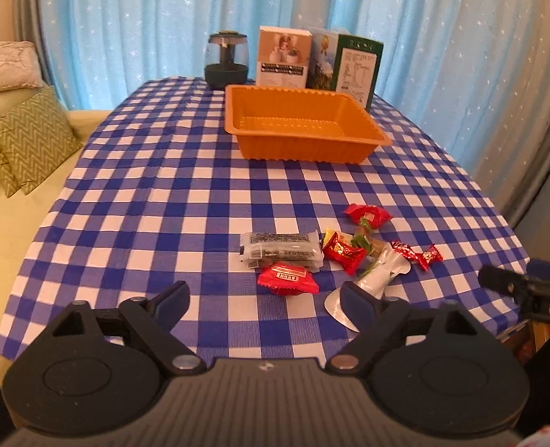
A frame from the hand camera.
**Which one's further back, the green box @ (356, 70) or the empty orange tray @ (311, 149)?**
green box

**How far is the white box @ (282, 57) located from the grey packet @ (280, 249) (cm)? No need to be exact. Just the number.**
55

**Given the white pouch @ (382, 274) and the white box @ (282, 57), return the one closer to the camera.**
white pouch

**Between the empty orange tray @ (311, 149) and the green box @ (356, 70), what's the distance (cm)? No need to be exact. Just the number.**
33

